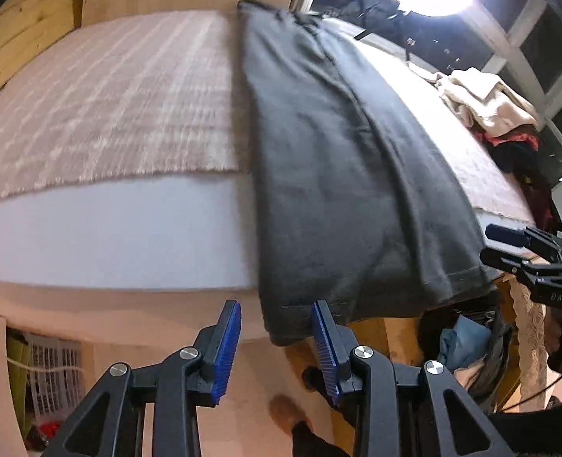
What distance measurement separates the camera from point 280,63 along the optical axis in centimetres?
25.5

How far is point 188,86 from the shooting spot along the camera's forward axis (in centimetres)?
22.2

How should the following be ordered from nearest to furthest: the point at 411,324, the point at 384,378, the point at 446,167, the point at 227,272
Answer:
the point at 384,378 → the point at 227,272 → the point at 446,167 → the point at 411,324

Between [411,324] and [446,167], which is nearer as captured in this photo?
[446,167]

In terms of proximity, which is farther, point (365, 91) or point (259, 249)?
point (365, 91)

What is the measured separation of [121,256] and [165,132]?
11.5 cm

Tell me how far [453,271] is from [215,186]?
0.688 feet

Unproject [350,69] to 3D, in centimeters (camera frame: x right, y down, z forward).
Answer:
(10.7, -24.6, 30.6)

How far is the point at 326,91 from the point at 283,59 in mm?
83

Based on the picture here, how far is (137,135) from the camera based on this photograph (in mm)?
179

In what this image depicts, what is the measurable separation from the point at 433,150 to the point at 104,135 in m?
0.375

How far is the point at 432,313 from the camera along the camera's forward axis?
647 millimetres

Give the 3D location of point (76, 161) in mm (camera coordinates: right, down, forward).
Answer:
(-189, -66, 161)

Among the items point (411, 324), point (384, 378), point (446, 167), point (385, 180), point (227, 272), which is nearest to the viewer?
point (384, 378)

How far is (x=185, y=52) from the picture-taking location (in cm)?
27.2

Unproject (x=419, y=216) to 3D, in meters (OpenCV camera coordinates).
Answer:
(0.119, -0.012, 0.186)

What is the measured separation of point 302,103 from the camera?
0.218 metres

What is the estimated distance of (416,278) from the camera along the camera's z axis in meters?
0.159

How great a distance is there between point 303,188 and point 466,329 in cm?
71.4

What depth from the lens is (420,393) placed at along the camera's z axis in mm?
57

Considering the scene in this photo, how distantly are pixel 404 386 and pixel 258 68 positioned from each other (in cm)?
30.2

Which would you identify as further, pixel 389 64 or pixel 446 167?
pixel 389 64

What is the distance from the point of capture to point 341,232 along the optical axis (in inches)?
6.27
